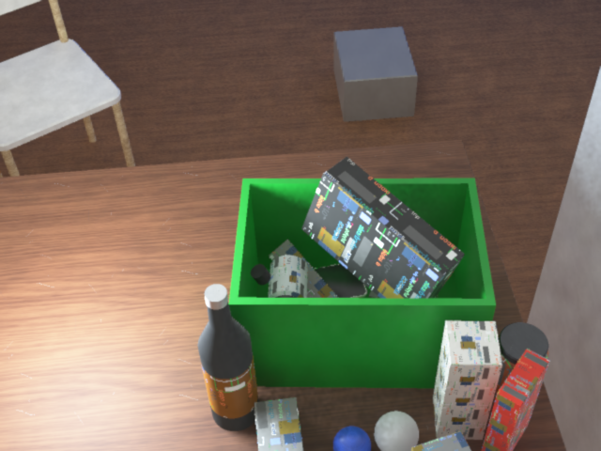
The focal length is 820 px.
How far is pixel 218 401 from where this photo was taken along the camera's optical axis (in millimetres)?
1225

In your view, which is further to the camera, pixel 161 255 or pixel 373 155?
pixel 373 155

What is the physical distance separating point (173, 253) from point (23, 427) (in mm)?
411

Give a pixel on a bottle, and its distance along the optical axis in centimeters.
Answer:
(227, 365), 114.7 centimeters

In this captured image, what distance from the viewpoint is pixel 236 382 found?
3.888ft

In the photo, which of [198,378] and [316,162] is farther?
[316,162]

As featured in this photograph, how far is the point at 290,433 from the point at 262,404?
0.213ft

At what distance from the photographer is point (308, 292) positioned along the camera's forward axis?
4.414ft

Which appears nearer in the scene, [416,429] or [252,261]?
[416,429]

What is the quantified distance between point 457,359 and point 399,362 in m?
0.169

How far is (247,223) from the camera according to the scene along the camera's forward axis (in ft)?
4.300

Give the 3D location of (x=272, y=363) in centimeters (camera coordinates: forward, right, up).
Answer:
(128.4, -4.3, -21.6)

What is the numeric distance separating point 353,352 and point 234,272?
22.2 centimetres

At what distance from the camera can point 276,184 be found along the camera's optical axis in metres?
1.344

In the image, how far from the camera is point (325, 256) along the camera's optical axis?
1472 millimetres

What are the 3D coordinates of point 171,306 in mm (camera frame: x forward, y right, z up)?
(1454, -229, -144)

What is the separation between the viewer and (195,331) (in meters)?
1.416

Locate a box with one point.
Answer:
[466,378]

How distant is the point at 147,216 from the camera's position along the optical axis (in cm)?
160.7

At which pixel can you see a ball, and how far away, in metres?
(396,432), 1.203 metres
